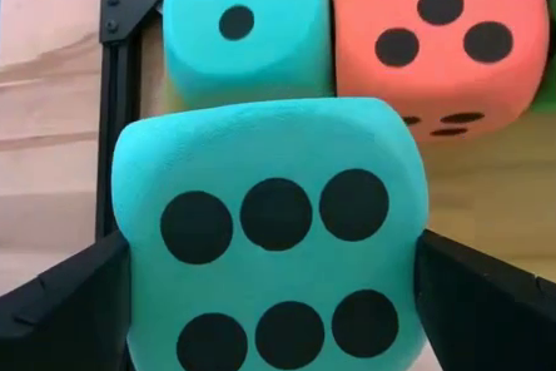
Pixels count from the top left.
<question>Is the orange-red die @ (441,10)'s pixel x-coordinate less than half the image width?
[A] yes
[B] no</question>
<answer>[B]</answer>
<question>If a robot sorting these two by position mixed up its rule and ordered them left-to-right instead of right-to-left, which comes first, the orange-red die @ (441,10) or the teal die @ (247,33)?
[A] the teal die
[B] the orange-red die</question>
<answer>[A]</answer>
